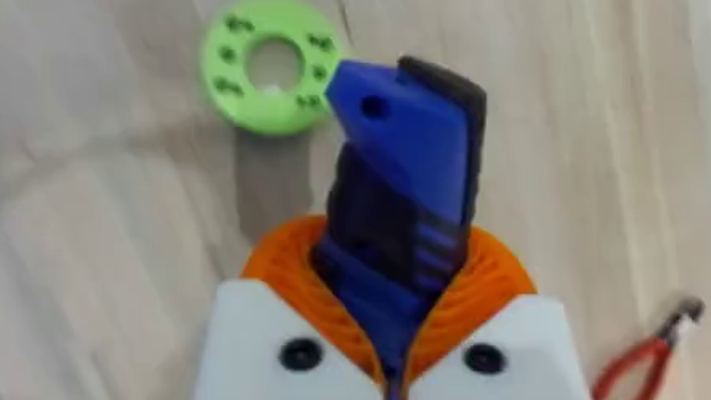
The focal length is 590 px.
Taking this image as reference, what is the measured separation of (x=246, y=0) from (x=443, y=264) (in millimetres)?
263

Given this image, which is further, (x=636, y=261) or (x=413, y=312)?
(x=636, y=261)

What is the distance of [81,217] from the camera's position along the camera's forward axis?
36.8 cm

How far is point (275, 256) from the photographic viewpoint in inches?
6.03

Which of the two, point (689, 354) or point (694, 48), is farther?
point (689, 354)

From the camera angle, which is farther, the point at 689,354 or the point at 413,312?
the point at 689,354

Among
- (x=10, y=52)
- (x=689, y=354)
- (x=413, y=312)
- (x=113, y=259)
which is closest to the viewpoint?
(x=413, y=312)

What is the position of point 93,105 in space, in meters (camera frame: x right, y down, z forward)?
(-0.157, -0.057, 0.360)

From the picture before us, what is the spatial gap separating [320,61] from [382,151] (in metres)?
0.243

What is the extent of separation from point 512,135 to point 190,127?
23.2 centimetres

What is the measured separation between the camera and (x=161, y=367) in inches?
15.63

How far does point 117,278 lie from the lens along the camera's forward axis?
380 mm

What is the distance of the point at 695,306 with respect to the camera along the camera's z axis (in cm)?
51.2

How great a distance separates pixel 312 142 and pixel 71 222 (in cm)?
15.8

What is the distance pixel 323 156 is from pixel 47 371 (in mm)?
223

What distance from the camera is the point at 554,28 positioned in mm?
435

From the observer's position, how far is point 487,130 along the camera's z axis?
17.05 inches

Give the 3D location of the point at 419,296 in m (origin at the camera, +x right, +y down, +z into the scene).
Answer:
(0.017, 0.025, 0.150)

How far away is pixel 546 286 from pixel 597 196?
8.4cm

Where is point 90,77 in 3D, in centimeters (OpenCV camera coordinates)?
(-15.8, -7.3, 35.8)

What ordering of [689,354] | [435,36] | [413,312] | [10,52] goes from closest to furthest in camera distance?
1. [413,312]
2. [10,52]
3. [435,36]
4. [689,354]

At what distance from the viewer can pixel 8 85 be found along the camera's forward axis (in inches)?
13.68

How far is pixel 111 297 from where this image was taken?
1.249 feet
